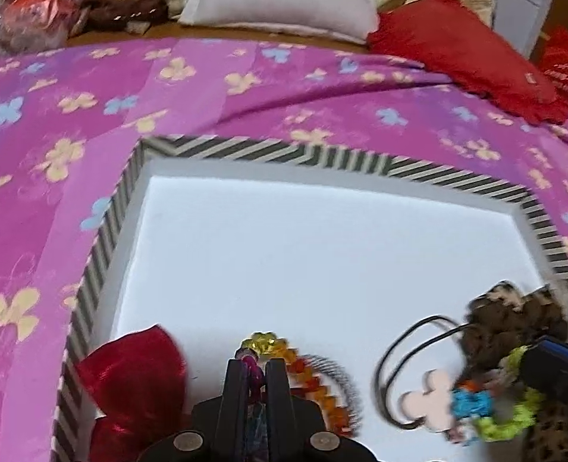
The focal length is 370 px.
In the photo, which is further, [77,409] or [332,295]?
[332,295]

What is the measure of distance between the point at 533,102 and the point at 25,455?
0.78m

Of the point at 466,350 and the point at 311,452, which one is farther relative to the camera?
the point at 466,350

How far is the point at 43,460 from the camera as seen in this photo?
0.12 metres

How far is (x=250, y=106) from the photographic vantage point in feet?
1.05

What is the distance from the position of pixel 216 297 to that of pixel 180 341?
32mm

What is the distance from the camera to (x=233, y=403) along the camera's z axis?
90 mm

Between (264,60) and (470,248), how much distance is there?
32.2cm

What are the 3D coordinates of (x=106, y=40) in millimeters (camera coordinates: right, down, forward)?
(-323, -372, 567)

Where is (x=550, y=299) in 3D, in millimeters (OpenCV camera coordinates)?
(177, 38, 191)

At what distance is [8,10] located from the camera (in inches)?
18.79

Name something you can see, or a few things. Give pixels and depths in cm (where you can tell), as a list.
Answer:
- pink mouse-shaped charm (430, 400): 17.0 cm
- orange bead bracelet (310, 388)
- brown scrunchie (512, 317): 18.8 cm
- colourful bead bracelet (257, 400)
- black cord (411, 352)
- red cushion (466, 49): 54.5 cm

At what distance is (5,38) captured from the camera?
482 mm

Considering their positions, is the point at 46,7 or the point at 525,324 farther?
the point at 46,7

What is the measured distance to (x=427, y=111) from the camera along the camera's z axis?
16.68 inches

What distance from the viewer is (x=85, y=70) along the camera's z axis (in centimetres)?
38.4

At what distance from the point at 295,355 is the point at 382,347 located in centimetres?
5.5

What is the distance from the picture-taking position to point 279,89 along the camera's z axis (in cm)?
35.1
